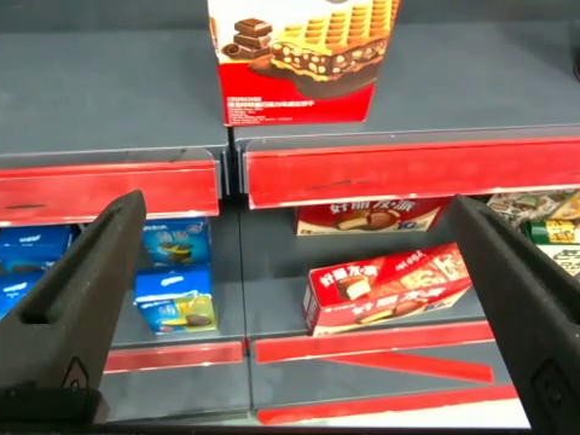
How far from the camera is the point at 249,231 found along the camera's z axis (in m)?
0.67

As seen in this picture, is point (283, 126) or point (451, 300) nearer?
point (283, 126)

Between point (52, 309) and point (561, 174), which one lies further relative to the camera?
point (561, 174)

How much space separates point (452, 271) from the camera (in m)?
0.54

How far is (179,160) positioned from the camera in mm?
251

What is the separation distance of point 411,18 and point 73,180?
30.2 centimetres

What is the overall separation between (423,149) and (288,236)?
42.4 centimetres

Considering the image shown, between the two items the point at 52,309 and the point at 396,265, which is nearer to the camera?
the point at 52,309

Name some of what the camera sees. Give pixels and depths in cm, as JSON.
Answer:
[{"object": "wafer box", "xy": [302, 61], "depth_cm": 22.3}]

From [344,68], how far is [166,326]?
44.5 cm

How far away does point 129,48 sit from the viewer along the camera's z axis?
32.2 centimetres

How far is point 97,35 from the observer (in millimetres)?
327

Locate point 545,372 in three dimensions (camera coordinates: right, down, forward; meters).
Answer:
(0.053, 0.032, 0.083)

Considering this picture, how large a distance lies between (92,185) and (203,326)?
363 mm

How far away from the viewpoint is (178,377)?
0.80m

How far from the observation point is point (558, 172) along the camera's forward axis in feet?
0.94

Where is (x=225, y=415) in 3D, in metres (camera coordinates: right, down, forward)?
(-0.138, 0.418, 0.821)

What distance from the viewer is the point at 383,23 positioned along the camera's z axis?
211 mm
